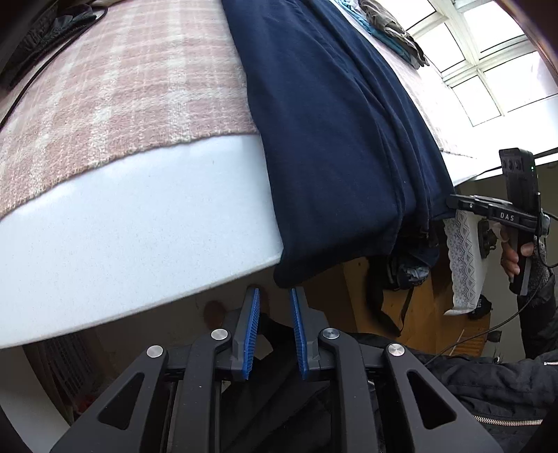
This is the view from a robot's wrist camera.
point (129,148) depth from viewpoint (cm): 9
distance between point (99,246) and point (153,176) (cm): 5
farther target (point (401,262), point (338,104)): point (401,262)
farther from viewpoint point (220,367) vs point (153,176): point (153,176)
point (99,246) distance from viewpoint (cm): 8
depth reading for point (137,100) (cm): 9
